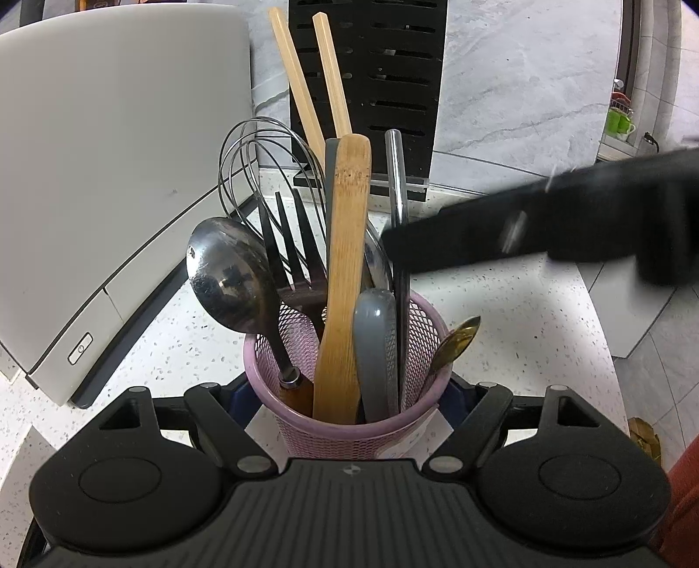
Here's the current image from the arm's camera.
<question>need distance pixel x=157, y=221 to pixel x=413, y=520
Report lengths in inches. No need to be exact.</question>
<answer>It comes to 12 inches.</answer>
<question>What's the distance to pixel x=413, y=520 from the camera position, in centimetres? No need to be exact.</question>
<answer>4 centimetres from the camera.</answer>
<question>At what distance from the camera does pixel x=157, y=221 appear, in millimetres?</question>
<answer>259 millimetres, roughly.</answer>
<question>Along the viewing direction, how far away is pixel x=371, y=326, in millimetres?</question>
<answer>Maybe 104 millimetres.</answer>
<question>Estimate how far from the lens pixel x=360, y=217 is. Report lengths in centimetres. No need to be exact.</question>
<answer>Depth: 11 centimetres.</answer>
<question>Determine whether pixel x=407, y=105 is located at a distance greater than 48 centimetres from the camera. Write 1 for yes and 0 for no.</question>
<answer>0</answer>
